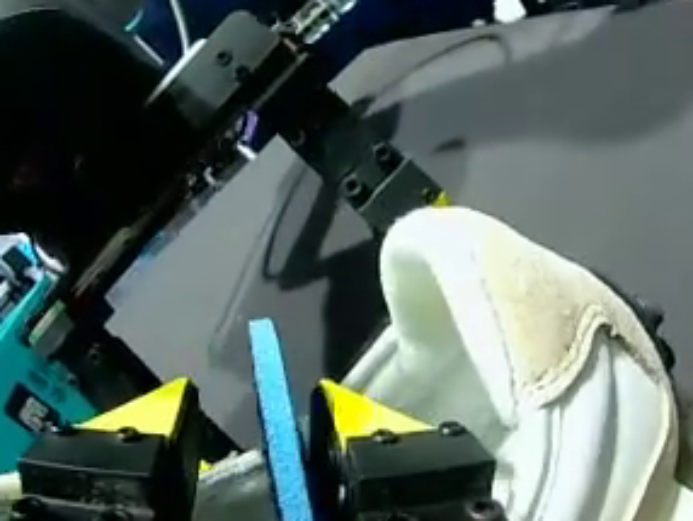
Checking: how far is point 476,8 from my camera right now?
2.421 m
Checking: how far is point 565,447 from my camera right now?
0.077 m
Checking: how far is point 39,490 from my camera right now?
0.068 m
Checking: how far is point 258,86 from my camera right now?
0.134 m
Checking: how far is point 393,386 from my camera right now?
0.131 m
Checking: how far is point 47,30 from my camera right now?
0.084 m
